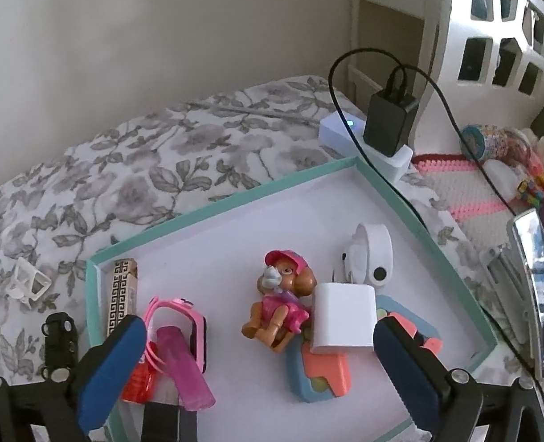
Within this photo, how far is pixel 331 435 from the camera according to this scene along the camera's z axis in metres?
0.146

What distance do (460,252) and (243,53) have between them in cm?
46.1

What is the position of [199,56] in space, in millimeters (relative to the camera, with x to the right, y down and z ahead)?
(-123, -295, 413)

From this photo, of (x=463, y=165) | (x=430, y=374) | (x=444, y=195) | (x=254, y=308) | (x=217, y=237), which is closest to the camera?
(x=430, y=374)

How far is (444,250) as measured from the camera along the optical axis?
234 mm

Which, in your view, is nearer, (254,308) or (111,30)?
(254,308)

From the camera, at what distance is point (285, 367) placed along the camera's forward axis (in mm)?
180

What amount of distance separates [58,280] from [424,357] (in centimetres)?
32.7

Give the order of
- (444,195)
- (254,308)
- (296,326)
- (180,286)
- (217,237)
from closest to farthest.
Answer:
(296,326), (254,308), (180,286), (217,237), (444,195)

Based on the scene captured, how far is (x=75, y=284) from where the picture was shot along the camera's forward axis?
8.97 inches

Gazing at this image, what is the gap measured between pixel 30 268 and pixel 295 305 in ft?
0.912

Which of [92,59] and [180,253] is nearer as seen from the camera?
[180,253]

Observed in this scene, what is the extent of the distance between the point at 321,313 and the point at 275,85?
1.351 ft

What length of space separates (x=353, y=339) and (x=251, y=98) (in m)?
0.391

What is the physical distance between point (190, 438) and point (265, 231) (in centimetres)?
18.5

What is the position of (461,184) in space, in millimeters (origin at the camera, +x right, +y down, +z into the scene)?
(259, -54, 306)

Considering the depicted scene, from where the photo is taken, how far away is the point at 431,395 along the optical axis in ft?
0.183

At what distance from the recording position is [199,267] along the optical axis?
233 millimetres

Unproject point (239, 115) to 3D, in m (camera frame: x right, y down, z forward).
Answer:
(-0.047, -0.158, 0.385)

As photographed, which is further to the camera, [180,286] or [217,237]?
[217,237]

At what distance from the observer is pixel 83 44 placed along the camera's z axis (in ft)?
1.005

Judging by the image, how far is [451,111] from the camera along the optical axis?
0.957ft

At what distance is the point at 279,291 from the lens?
17.1 cm
